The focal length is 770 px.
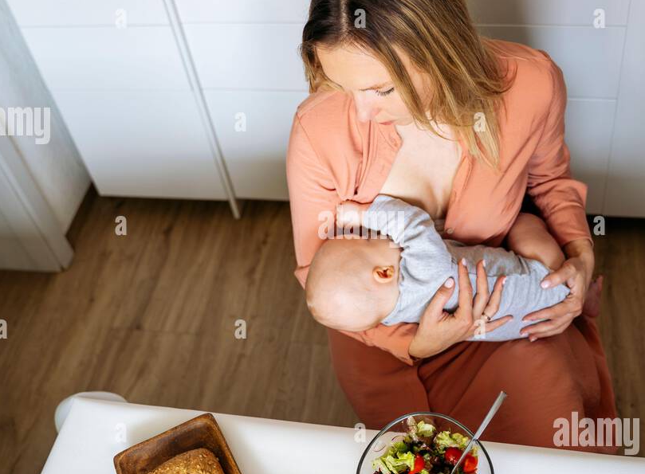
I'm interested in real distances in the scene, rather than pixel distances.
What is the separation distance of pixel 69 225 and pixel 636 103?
1.79 meters

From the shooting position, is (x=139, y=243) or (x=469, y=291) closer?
(x=469, y=291)

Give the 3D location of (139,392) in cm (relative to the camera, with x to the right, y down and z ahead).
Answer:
(-51, 44, 217)

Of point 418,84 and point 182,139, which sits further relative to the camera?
point 182,139

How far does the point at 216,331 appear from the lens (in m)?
2.28

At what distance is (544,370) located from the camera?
55.2 inches

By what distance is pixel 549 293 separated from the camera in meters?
1.44

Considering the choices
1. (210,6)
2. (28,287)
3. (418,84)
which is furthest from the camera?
(28,287)

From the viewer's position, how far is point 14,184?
88.9 inches

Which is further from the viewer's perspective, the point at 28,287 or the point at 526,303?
the point at 28,287

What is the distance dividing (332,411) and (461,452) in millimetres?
1027

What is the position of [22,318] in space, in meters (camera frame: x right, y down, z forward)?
(-0.92, 0.25, 2.40)

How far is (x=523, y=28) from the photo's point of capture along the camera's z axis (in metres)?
1.86

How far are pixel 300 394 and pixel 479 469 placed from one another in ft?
3.59

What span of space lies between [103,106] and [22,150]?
0.88ft

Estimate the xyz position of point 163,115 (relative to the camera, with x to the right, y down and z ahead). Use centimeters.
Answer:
(-47, -35, 230)

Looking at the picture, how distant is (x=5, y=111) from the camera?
2.26 metres

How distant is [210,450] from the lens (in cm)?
113

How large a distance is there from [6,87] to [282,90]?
2.60 feet

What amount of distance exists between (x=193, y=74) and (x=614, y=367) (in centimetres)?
140

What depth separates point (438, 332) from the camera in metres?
1.41

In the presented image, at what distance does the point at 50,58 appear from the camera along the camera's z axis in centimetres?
222

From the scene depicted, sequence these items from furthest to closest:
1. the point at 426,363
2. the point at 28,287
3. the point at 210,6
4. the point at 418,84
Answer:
the point at 28,287 → the point at 210,6 → the point at 426,363 → the point at 418,84
